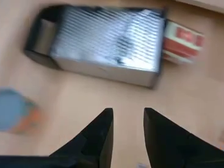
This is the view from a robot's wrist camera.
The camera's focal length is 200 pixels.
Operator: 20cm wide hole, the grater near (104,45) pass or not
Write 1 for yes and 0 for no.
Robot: 1
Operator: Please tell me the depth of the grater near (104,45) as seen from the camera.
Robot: Somewhere near 0.307m.
